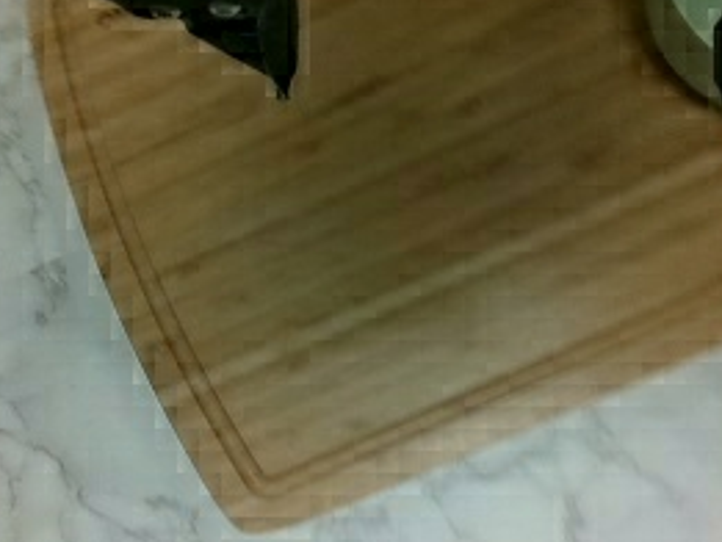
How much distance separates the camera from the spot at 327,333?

0.385 meters

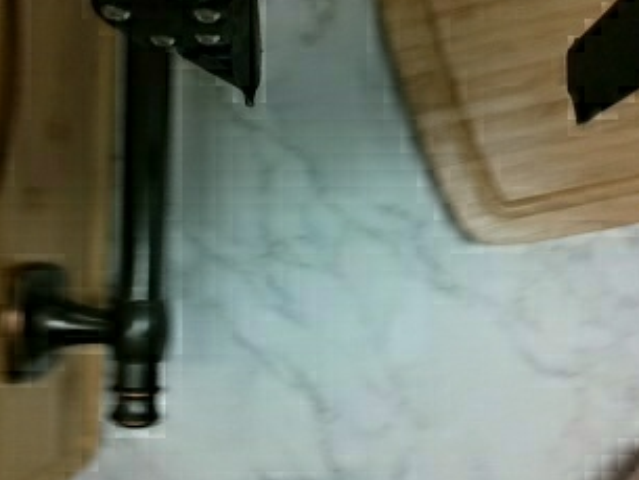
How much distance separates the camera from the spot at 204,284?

0.369 meters

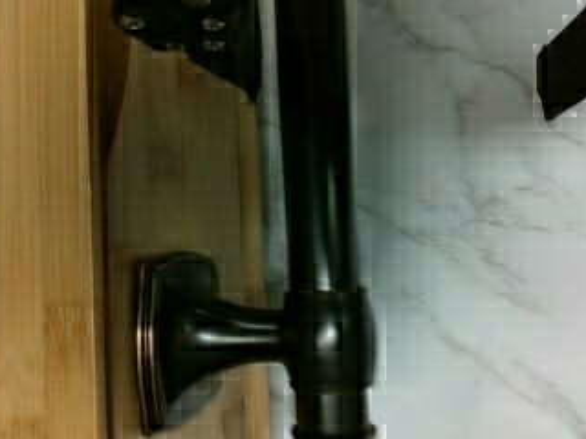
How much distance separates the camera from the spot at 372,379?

0.161 meters

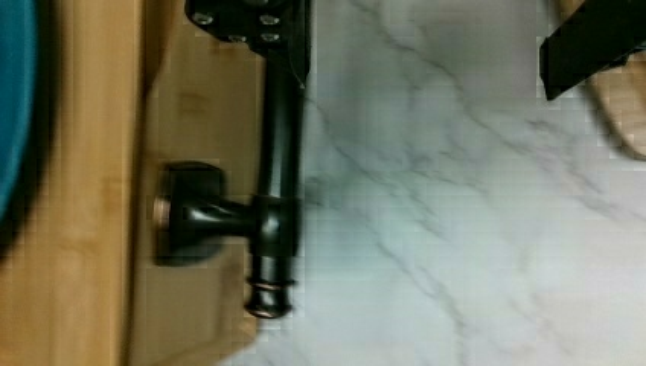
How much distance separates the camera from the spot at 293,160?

0.218 meters

